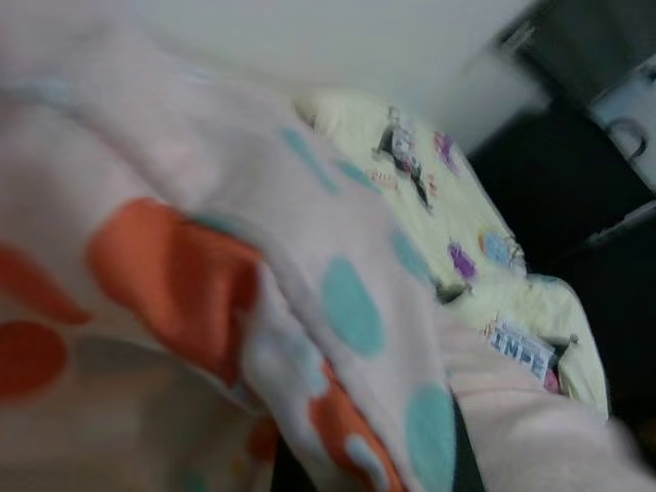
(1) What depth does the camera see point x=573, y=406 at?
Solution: 11.5 centimetres.
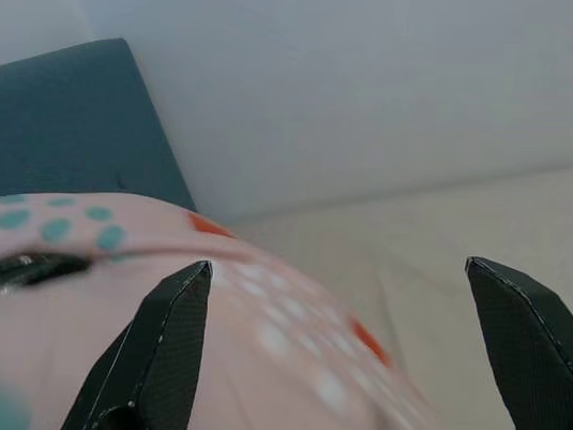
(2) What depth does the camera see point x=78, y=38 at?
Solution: 86.2 centimetres.
